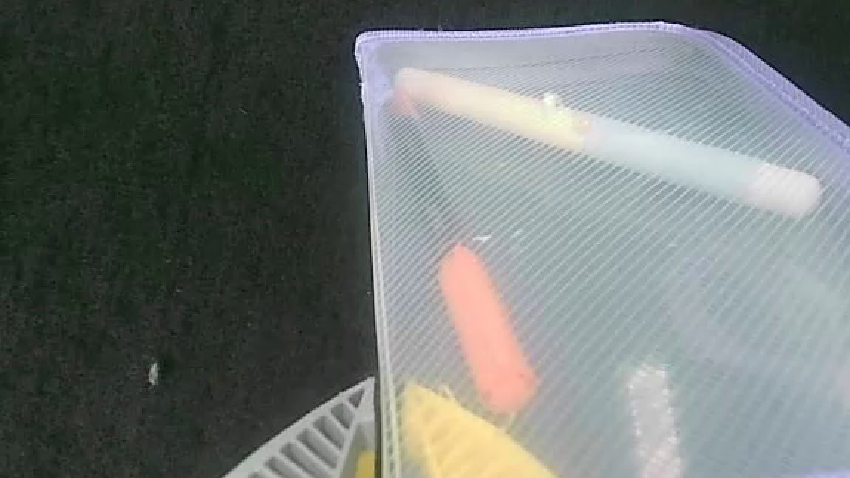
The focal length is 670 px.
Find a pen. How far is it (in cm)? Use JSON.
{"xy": [606, 141], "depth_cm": 22.2}
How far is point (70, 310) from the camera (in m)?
0.31
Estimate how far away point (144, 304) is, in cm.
30.8
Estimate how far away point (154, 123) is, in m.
0.31
